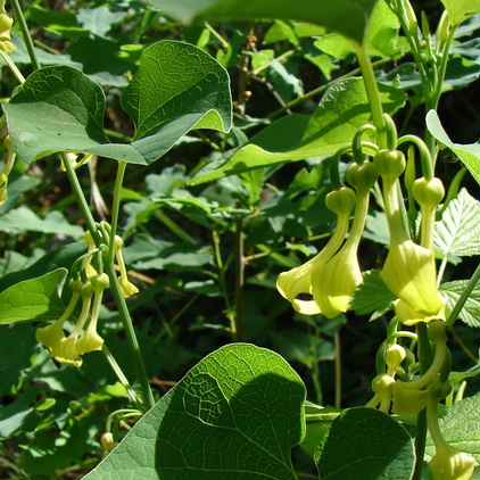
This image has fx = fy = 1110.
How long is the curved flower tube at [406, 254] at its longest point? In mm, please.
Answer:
It's 30 millimeters long.
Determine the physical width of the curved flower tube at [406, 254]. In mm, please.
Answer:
Something like 8 millimeters.
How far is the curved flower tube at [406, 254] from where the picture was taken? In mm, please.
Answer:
Its depth is about 192 millimeters.
